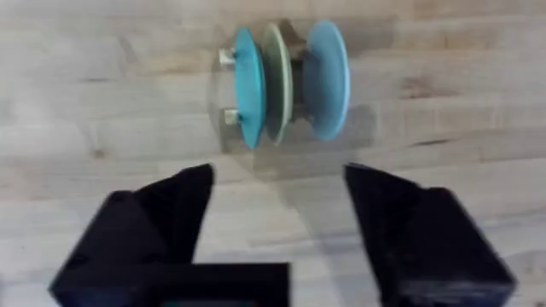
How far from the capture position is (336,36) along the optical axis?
10.24 inches

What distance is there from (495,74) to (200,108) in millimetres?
362

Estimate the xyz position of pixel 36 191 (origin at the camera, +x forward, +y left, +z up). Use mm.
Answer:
(370, 285, -50)

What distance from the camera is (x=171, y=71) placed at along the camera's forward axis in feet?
1.156

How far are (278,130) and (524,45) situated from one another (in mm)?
336

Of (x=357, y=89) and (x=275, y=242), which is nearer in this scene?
(x=357, y=89)

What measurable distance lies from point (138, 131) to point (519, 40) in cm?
46.8

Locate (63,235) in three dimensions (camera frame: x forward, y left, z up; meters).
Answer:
(0.385, 0.263, -0.107)

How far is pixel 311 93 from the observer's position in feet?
1.095

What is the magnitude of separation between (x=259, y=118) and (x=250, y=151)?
0.107 m

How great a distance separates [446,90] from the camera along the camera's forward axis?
38.4 cm

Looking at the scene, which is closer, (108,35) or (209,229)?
(108,35)

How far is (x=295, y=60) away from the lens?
1.147ft

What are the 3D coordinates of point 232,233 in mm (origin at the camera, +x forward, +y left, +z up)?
(403, 57, -109)

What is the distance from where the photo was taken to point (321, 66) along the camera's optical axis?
11.76 inches

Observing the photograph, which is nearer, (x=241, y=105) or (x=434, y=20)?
(x=241, y=105)

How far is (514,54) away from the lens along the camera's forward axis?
0.381 meters

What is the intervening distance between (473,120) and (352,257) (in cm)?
23.8

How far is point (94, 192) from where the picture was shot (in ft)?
1.232

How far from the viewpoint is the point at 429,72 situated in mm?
377

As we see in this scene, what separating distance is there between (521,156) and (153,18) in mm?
489
